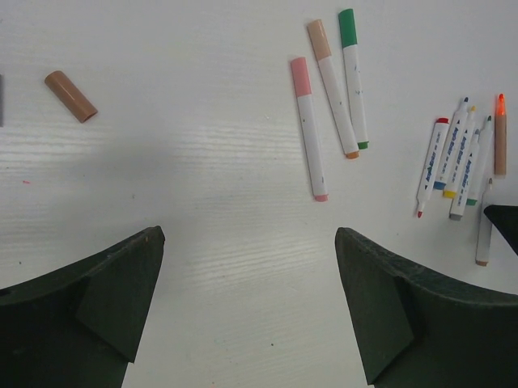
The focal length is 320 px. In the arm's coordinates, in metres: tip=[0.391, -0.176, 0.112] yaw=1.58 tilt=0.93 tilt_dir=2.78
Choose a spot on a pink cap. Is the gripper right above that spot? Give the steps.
Pink cap: at (299, 68)
Spot straight below the gripper: (196, 214)
Error right in the picture ≈ 0.085 m
Error up in the picture ≈ 0.118 m
Picture right, in the arm's axes = (cos(yaw), sin(yaw)) = (cos(1.58), sin(1.58)) = (-0.009, 1.000)
Picture up, in the arm's axes = (-sin(yaw), cos(yaw)) = (-1.000, -0.009)
Move = error right * picture right + error up * picture up = 0.085 * (-0.009, 1.000) + 0.118 * (-1.000, -0.009) = (-0.119, 0.084) m
Goal = tip + move = (0.391, -0.176) + (-0.119, 0.084) = (0.272, -0.092) m
Length of the move = sqrt((-0.119)^2 + 0.084^2) = 0.146 m
Lined up (within 0.02 m)? 0.146 >= 0.02, so no
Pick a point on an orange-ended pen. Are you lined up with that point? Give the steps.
Orange-ended pen: at (500, 119)
Spot straight below the gripper: (196, 214)
Error right in the picture ≈ 0.379 m
Error up in the picture ≈ 0.102 m
Picture right, in the arm's axes = (cos(yaw), sin(yaw)) = (cos(1.58), sin(1.58)) = (-0.009, 1.000)
Picture up, in the arm's axes = (-sin(yaw), cos(yaw)) = (-1.000, -0.009)
Move = error right * picture right + error up * picture up = 0.379 * (-0.009, 1.000) + 0.102 * (-1.000, -0.009) = (-0.105, 0.378) m
Goal = tip + move = (0.391, -0.176) + (-0.105, 0.378) = (0.286, 0.202) m
Length of the move = sqrt((-0.105)^2 + 0.378^2) = 0.392 m
Lined up (within 0.02 m)? 0.392 >= 0.02, so no
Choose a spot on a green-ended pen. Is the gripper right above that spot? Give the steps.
Green-ended pen: at (346, 18)
Spot straight below the gripper: (196, 214)
Error right in the picture ≈ 0.130 m
Error up in the picture ≈ 0.167 m
Picture right, in the arm's axes = (cos(yaw), sin(yaw)) = (cos(1.58), sin(1.58)) = (-0.009, 1.000)
Picture up, in the arm's axes = (-sin(yaw), cos(yaw)) = (-1.000, -0.009)
Move = error right * picture right + error up * picture up = 0.130 * (-0.009, 1.000) + 0.167 * (-1.000, -0.009) = (-0.168, 0.128) m
Goal = tip + move = (0.391, -0.176) + (-0.168, 0.128) = (0.223, -0.048) m
Length of the move = sqrt((-0.168)^2 + 0.128^2) = 0.211 m
Lined up (within 0.02 m)? 0.211 >= 0.02, so no
